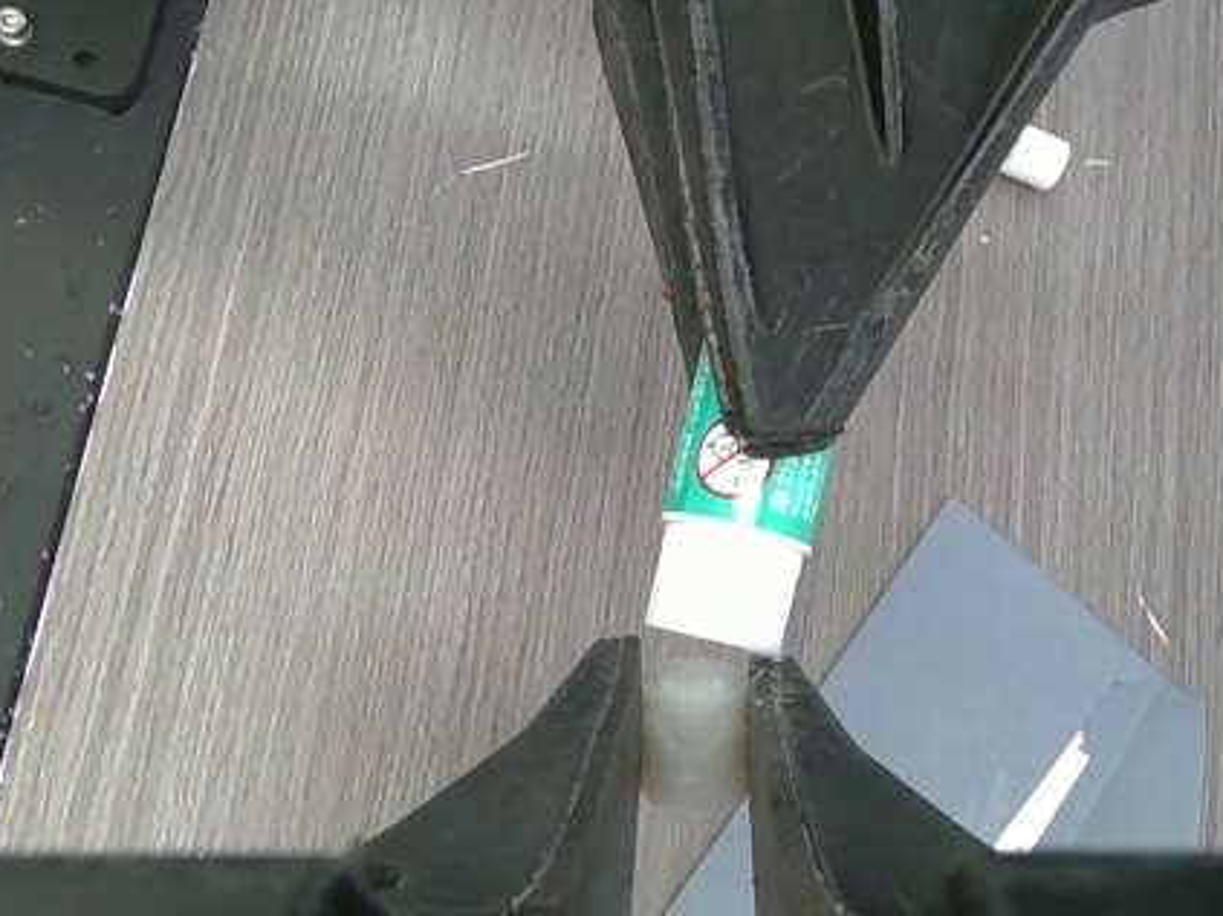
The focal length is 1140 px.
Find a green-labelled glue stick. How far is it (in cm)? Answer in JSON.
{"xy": [744, 510], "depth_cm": 13.6}
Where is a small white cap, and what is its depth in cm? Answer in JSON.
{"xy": [724, 588], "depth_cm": 13.7}
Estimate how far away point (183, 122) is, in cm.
35.8
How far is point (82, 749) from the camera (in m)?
0.322
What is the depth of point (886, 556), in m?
0.404
